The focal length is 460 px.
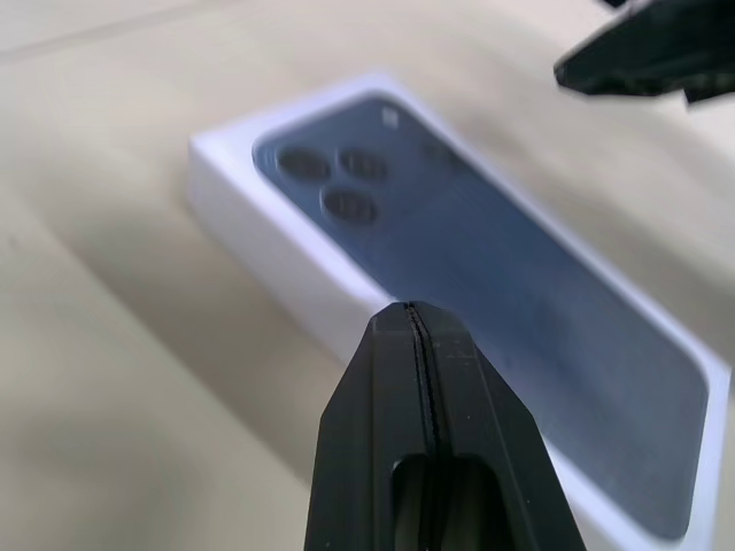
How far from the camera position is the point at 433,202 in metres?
0.14

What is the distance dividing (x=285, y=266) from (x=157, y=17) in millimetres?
143

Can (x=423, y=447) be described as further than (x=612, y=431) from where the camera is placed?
No

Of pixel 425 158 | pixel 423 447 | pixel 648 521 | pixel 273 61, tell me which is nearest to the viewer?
pixel 423 447

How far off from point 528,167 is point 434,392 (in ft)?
0.61

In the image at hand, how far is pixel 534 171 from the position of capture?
221mm

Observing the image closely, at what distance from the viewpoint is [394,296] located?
0.373ft

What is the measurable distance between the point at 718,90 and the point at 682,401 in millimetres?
109

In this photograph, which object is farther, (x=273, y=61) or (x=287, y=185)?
(x=273, y=61)

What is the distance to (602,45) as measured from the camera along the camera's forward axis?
0.487 feet

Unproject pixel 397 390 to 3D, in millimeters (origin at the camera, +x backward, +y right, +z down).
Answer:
(-66, 4, 17)

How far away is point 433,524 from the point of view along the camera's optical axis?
0.06 m

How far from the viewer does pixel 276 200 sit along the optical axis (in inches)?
4.77

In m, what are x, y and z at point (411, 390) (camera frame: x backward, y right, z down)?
(-0.066, 0.006, 0.017)

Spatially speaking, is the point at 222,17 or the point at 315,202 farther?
the point at 222,17

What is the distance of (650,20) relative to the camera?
0.14m

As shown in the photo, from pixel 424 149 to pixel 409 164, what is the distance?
0.46 inches

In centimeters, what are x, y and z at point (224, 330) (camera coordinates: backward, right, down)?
(-12.8, -4.1, 1.5)

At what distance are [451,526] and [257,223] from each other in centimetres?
8.9

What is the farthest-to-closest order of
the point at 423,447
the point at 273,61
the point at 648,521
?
1. the point at 273,61
2. the point at 648,521
3. the point at 423,447

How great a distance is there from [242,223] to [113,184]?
0.05 meters

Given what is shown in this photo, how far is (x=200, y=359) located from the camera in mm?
122

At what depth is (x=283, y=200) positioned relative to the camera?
122 mm
